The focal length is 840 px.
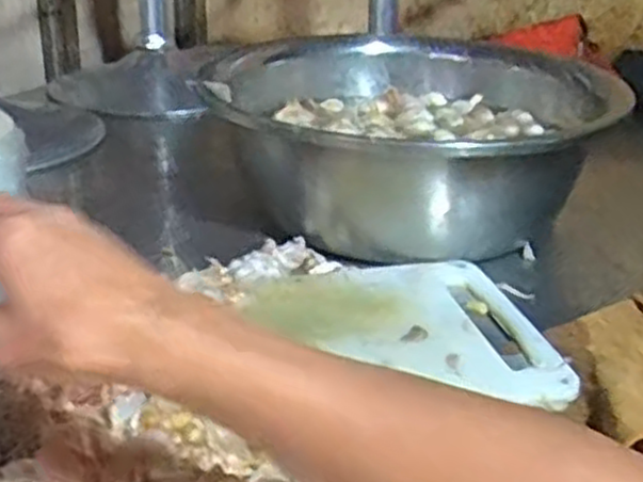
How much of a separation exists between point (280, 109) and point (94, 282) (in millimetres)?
699

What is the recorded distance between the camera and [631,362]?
2.217 feet

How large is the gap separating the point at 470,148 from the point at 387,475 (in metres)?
0.452

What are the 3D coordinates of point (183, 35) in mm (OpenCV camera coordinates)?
(-319, -476, 1929)

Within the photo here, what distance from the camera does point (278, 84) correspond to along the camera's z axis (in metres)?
1.047

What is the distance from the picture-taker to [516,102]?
107.3cm

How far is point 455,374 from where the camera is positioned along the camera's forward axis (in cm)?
66.8

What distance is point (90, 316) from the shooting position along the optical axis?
14.76 inches

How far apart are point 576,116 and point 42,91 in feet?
2.996

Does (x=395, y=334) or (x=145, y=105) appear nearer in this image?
(x=395, y=334)

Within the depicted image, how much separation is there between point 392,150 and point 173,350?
439mm

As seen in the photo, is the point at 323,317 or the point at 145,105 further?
the point at 145,105

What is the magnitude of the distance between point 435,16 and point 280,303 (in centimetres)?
100.3

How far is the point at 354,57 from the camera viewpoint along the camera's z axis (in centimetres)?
110.9

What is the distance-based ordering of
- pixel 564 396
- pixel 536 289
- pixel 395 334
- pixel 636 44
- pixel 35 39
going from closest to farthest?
1. pixel 564 396
2. pixel 395 334
3. pixel 536 289
4. pixel 636 44
5. pixel 35 39

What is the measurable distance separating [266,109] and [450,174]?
0.369 m

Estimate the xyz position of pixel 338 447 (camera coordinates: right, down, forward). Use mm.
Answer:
(7, 85, 346)

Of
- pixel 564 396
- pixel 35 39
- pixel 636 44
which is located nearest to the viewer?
pixel 564 396

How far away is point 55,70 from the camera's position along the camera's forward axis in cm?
163.3

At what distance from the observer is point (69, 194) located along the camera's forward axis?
165.1 centimetres

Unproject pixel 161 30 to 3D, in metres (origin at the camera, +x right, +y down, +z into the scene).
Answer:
(-0.276, -0.364, 1.438)

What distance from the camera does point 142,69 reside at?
145.6 cm

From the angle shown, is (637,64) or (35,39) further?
(35,39)
